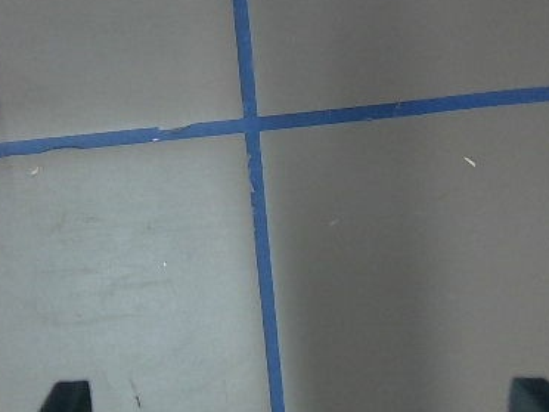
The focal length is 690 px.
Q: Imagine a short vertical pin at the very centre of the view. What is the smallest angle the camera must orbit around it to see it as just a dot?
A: 9 deg.
